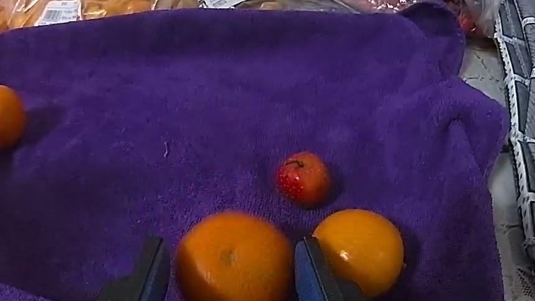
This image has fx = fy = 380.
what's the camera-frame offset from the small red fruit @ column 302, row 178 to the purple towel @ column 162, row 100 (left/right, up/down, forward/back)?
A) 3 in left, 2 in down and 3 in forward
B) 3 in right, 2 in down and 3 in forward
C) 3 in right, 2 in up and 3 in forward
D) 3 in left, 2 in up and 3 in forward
D)
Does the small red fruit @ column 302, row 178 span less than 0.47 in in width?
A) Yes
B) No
B)
